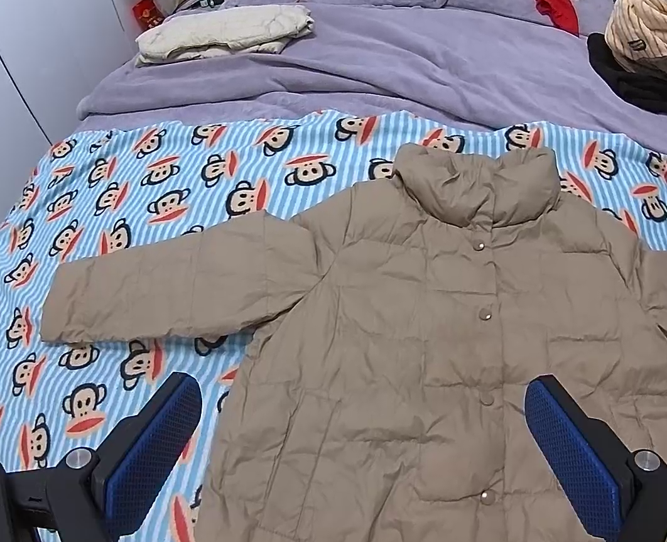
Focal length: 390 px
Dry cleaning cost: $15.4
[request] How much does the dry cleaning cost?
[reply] The dry cleaning costs $15.4.
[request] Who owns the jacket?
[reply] I can't tell from the photo who owns the jacket.
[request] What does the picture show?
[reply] A robot gripper's two blue-padded jaws are in front of a tan puffer jacket spread on a bed with a cartoon monkey-print cover.
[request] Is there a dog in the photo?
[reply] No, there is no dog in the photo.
[request] Report the depth value at the monkey-print sheet at (119,212). I need it in centimetres.
[reply] 60.0cm
